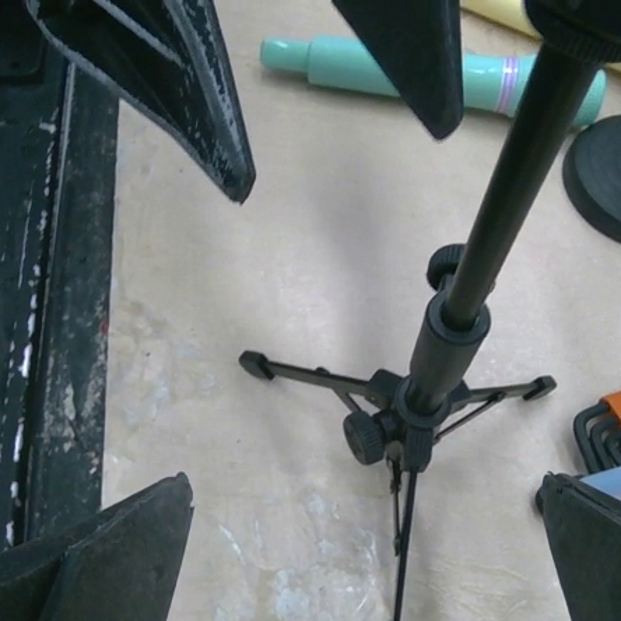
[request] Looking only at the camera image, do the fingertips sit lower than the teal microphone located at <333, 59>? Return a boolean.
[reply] true
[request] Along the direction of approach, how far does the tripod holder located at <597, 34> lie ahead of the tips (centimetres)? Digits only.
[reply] 1.1
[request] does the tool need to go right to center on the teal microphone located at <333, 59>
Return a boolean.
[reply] false
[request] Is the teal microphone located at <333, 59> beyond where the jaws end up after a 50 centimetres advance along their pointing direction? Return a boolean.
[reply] false
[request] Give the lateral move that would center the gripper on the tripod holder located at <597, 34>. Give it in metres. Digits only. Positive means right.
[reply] 0.035
